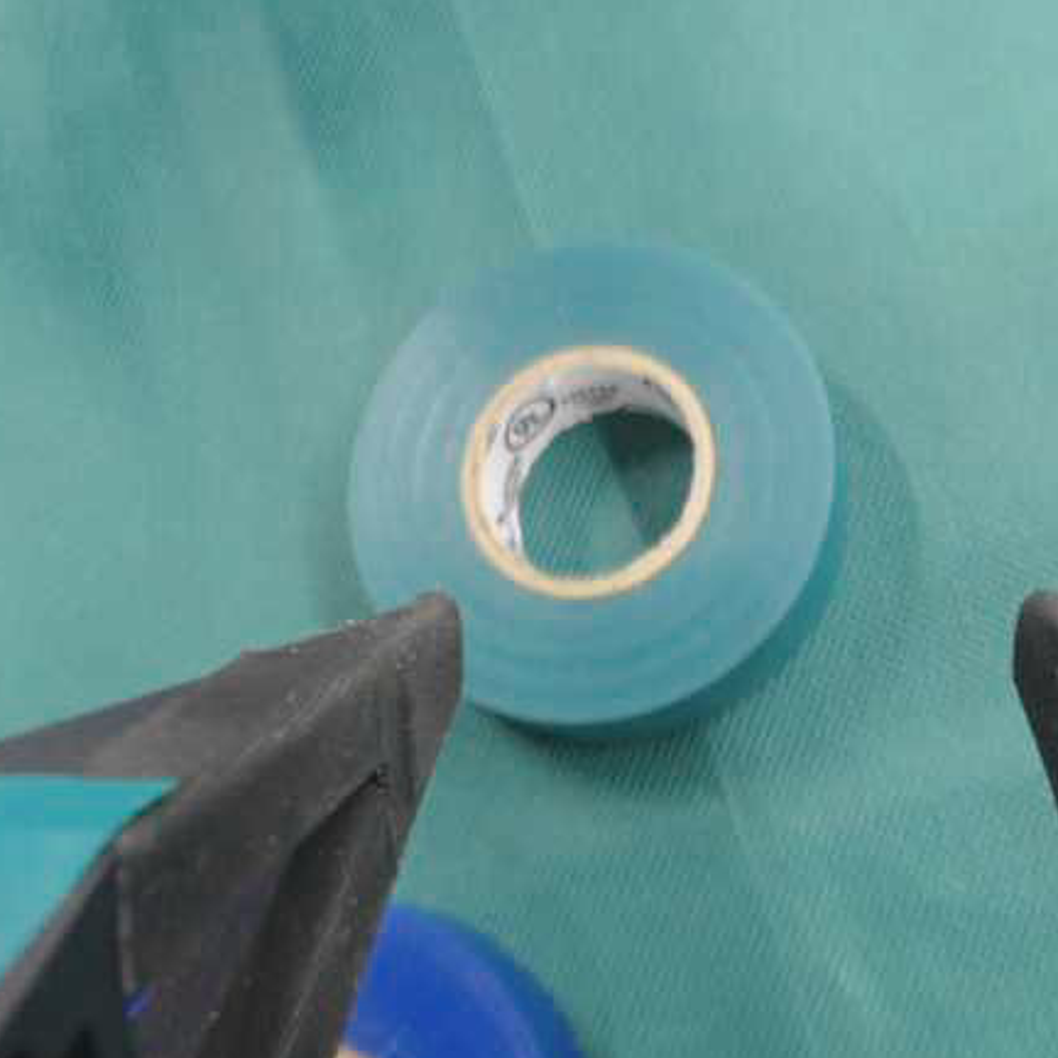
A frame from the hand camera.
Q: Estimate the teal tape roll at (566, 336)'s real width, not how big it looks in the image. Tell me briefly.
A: About 6.9 cm, judging by the image.
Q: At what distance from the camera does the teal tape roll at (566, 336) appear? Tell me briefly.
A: 22.7 cm from the camera.
